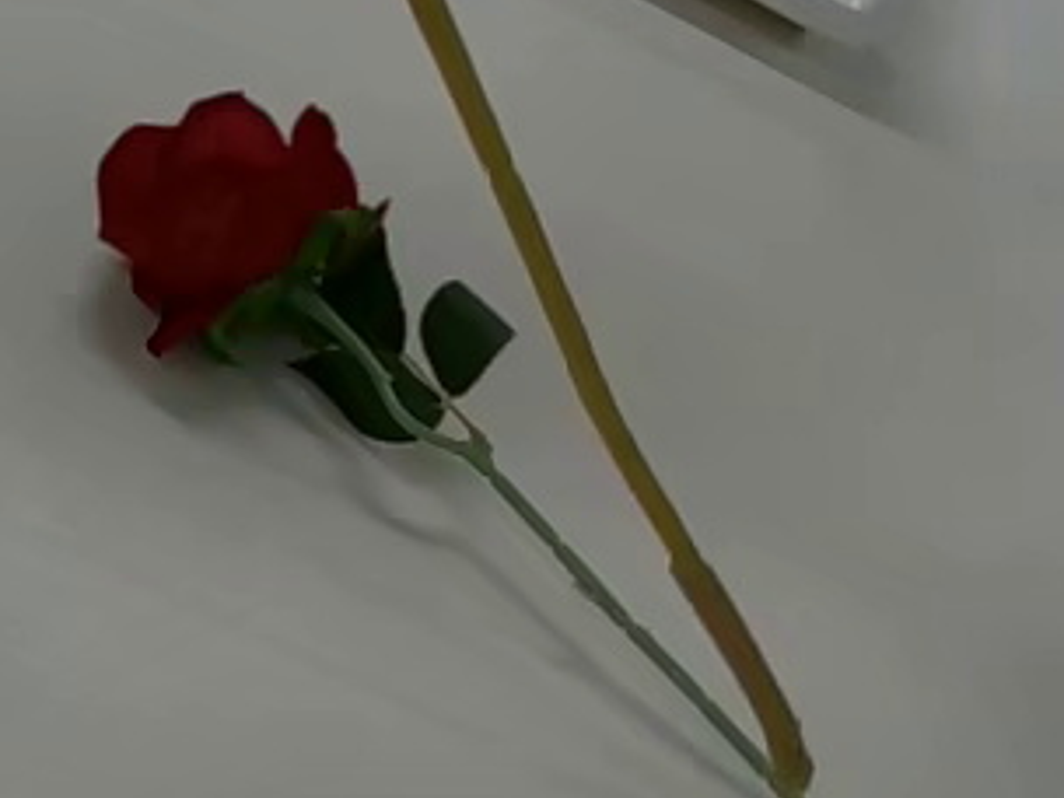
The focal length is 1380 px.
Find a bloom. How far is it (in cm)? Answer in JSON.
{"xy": [190, 218], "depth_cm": 41.9}
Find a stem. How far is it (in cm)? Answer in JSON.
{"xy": [477, 453], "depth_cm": 43.1}
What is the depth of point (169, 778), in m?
0.37
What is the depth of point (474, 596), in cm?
43.6
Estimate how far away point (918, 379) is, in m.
0.58
